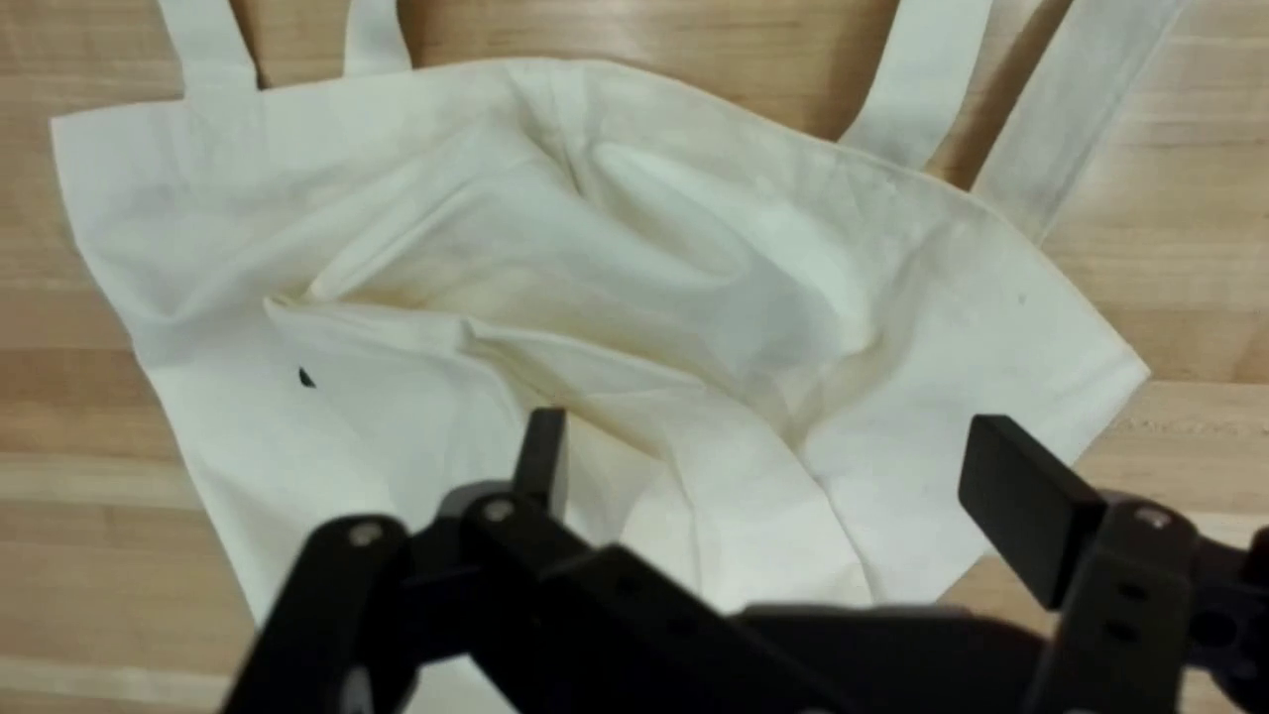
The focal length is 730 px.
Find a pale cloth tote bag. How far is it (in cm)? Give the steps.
Pixel: (504, 236)
Endpoints: (115, 308), (1093, 308)
Span in the image = 1093 - 115 = 978 px
Real span: about 33.2 cm
Distance = focal length * real span / span in the image = 730 * 33.2 / 978 = 24.8 cm
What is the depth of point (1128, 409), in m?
0.250
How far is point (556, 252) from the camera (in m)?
0.242
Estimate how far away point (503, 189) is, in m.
0.228
